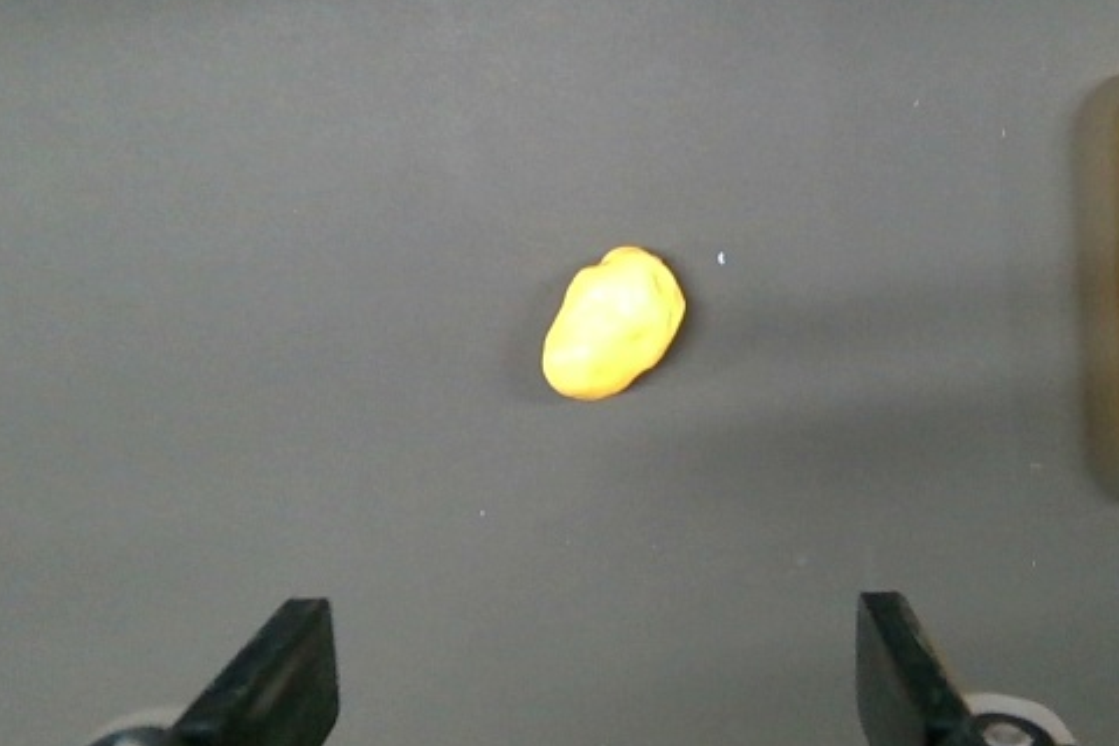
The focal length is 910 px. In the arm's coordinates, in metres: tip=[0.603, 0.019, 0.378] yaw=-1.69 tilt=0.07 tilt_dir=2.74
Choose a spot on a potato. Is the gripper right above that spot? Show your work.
Potato: pixel (609, 327)
Going straight down, the gripper lands at: (649, 328)
Offset right in the picture ≈ -0.022 m
Offset up in the picture ≈ 0.001 m
Picture right, in the arm's axes = (cos(yaw), sin(yaw)) = (cos(-1.69), sin(-1.69)) = (-0.119, -0.993)
Picture up, in the arm's axes = (-sin(yaw), cos(yaw)) = (0.993, -0.119)
Move = offset right × picture right + offset up × picture up = -0.022 × (-0.119, -0.993) + 0.001 × (0.993, -0.119) = (0.004, 0.022) m
New position = tip + move = (0.603, 0.019) + (0.004, 0.022) = (0.607, 0.041) m
Distance to move = √(0.004² + 0.022²) = 0.022 m
Lined up (within 0.02 m)? 0.022 ≥ 0.02, so no
